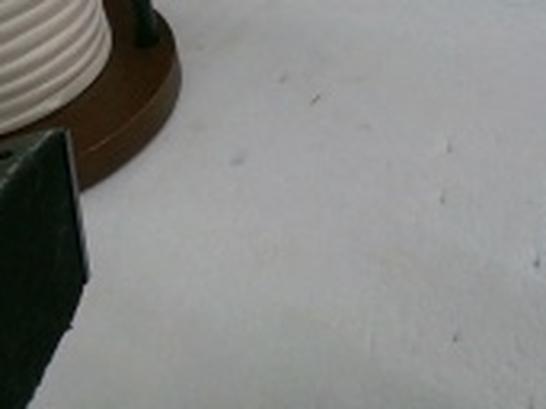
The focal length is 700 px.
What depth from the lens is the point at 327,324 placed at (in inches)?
5.70

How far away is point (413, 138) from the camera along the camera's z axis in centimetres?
18.7

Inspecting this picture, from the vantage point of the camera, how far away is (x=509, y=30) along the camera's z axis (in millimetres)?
221

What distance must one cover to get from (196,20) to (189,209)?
0.307ft

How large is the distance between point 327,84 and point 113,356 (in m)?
0.105

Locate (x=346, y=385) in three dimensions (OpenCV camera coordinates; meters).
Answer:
(0.014, 0.035, 0.134)

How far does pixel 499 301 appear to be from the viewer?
14.5 centimetres

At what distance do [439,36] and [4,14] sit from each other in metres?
0.130

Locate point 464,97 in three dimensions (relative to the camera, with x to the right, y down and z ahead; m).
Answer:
(0.055, -0.031, 0.198)

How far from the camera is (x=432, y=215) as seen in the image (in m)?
0.167

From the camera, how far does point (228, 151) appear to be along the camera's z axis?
19.1cm

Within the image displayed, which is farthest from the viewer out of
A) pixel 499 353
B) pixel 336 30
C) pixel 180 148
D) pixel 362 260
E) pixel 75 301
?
pixel 336 30

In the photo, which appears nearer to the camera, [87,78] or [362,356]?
[362,356]

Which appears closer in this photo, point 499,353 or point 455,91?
point 499,353

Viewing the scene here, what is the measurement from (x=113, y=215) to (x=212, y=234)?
27 mm

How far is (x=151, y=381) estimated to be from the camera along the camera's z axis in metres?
0.139

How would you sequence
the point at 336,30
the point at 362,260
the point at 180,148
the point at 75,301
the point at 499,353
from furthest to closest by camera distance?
the point at 336,30
the point at 180,148
the point at 362,260
the point at 499,353
the point at 75,301

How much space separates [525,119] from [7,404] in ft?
0.505

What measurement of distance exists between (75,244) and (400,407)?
0.220ft

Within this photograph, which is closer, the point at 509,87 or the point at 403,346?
the point at 403,346

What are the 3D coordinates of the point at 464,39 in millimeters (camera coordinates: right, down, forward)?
(61, -52, 220)

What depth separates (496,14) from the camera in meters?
0.229

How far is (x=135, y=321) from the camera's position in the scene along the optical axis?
151 mm
